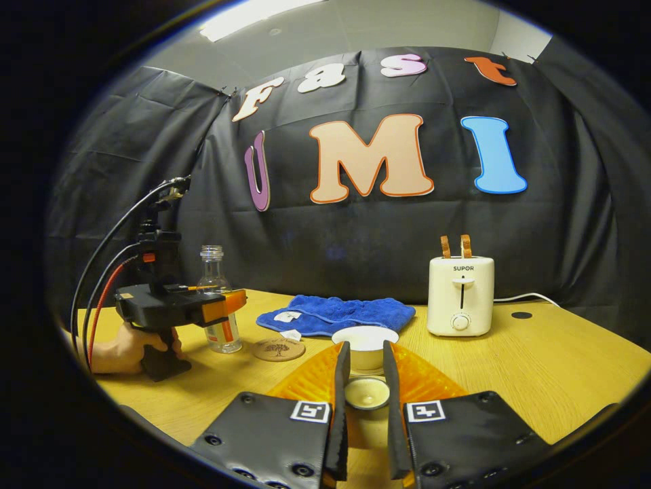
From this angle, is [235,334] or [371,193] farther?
[371,193]

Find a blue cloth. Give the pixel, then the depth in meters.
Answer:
(335, 314), 0.466 meters

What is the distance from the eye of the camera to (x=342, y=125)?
63.2 cm

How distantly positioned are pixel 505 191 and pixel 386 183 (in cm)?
35.2

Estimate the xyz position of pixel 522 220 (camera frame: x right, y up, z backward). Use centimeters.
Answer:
(52.5, 8.2, -40.3)

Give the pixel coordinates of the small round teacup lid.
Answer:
[367, 392]

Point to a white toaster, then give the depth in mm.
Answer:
(461, 295), 311 mm

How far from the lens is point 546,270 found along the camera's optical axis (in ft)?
1.19

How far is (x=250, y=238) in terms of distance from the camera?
0.83 meters

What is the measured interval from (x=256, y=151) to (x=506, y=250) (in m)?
0.91

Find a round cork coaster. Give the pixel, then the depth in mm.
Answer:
(279, 350), 330 mm

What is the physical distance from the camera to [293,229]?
2.418ft

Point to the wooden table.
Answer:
(545, 367)

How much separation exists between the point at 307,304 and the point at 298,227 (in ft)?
0.97

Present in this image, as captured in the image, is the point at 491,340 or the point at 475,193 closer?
the point at 491,340

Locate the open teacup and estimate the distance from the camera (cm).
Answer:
(364, 338), 27.7 cm

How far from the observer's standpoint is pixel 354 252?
2.141 feet

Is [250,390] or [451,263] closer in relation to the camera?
[250,390]

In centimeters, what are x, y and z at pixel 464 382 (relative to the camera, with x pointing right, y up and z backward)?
(16.3, -20.0, -17.6)

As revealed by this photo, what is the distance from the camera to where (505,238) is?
43.4 cm

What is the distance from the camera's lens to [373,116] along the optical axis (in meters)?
0.59

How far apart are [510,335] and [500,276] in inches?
9.93

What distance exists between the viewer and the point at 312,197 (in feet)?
2.25
